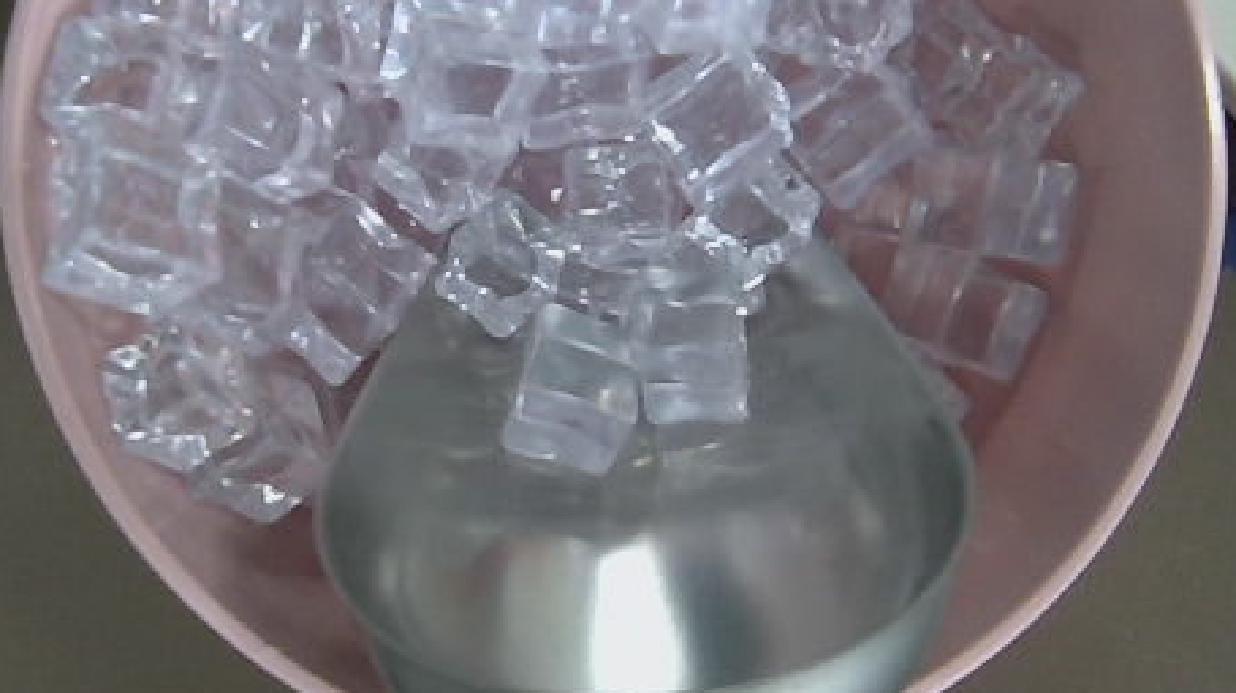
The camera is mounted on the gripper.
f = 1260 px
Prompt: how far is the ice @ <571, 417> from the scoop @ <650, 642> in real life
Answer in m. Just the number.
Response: 0.045

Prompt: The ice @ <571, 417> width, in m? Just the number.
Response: 0.019

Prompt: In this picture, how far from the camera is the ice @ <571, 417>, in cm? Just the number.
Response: 19.4

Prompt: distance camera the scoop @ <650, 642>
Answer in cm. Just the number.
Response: 16.1

